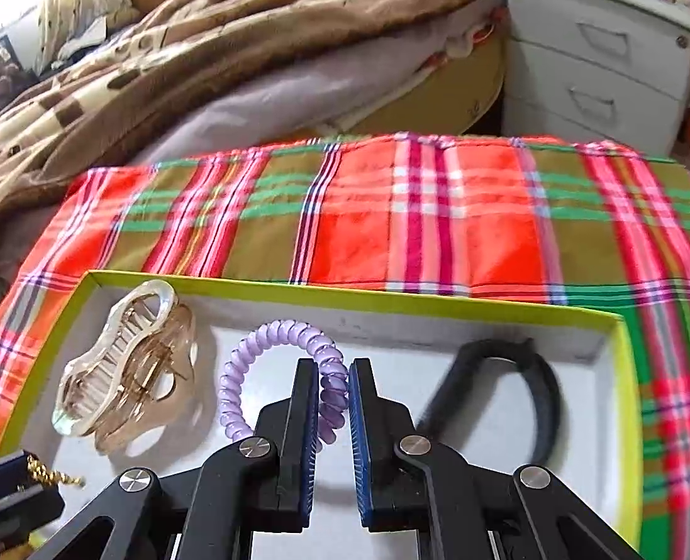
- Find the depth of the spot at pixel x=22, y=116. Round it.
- 28in.
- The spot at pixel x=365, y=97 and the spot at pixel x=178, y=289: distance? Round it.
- 18in.
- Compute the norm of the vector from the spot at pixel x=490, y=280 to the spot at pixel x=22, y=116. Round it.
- 47in.
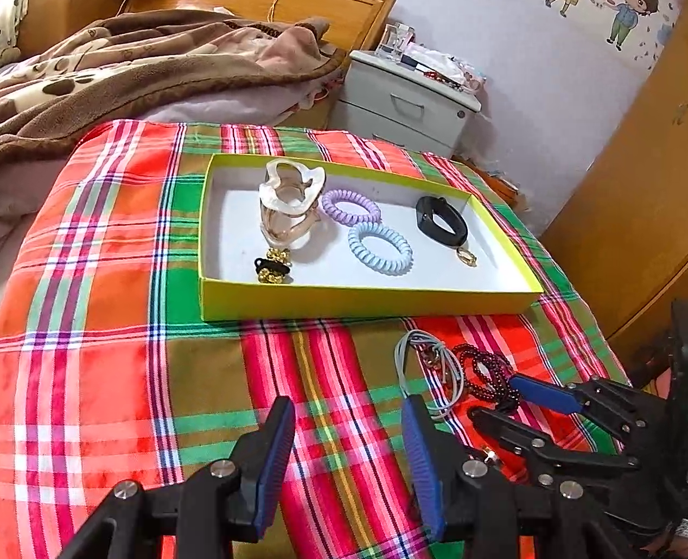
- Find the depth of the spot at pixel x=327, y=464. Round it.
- 6in.
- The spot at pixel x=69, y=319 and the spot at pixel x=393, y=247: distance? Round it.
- 10in.
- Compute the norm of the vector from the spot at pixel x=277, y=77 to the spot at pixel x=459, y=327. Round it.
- 25in.
